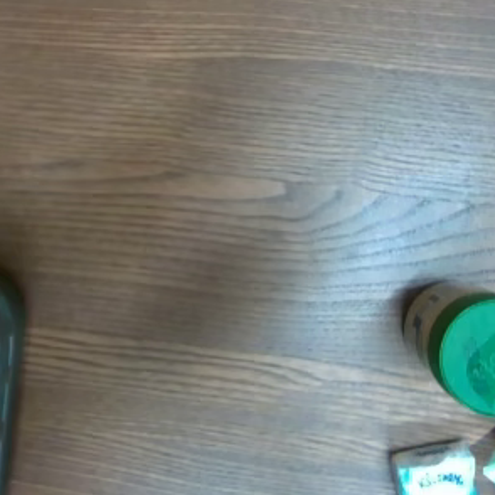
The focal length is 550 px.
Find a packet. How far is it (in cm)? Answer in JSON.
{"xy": [431, 467], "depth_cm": 35.3}
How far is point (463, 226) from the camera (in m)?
0.382
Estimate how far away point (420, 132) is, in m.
0.384
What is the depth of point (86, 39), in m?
0.395
